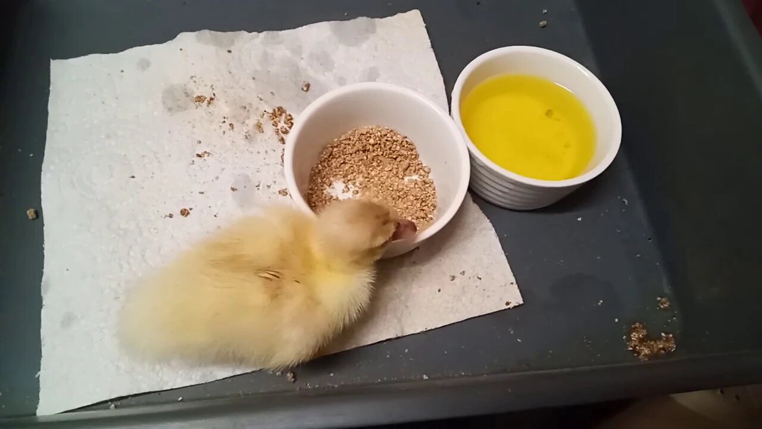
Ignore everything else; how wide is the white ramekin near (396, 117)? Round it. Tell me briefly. 3 inches wide.
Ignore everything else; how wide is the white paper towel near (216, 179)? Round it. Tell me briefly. Roughly 9 inches.
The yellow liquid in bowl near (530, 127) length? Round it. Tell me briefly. Somewhere around 3 inches.
